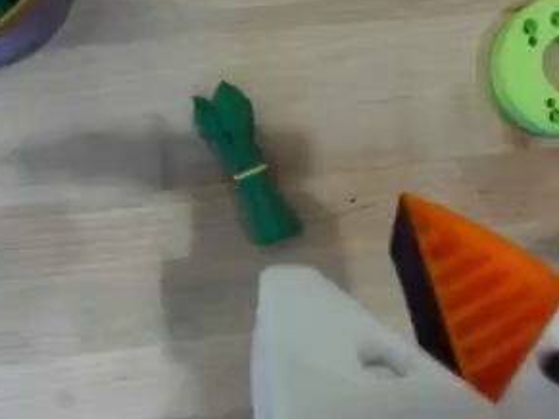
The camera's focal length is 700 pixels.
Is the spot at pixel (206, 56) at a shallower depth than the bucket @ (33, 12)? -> no
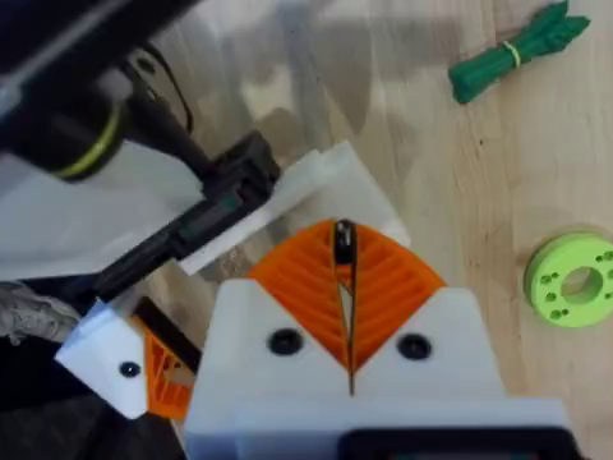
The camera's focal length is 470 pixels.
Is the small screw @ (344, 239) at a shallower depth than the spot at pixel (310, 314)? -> no
